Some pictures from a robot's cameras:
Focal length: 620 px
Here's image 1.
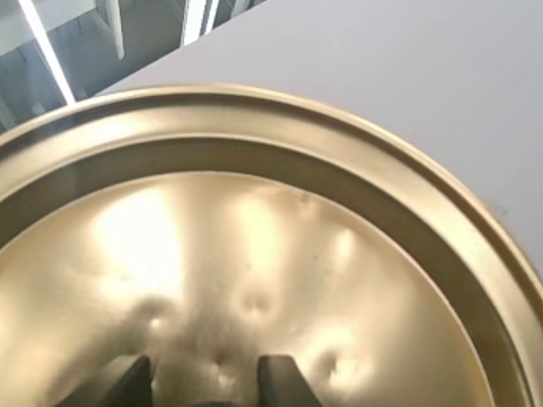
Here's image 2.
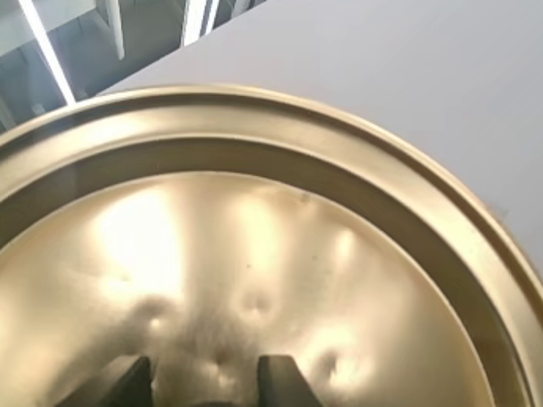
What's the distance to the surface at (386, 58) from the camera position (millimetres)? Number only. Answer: 243
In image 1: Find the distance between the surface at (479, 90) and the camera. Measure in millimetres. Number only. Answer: 253
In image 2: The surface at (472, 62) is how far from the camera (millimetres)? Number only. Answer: 253
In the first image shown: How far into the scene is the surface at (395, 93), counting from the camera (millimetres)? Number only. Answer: 243
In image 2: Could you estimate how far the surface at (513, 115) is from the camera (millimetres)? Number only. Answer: 256
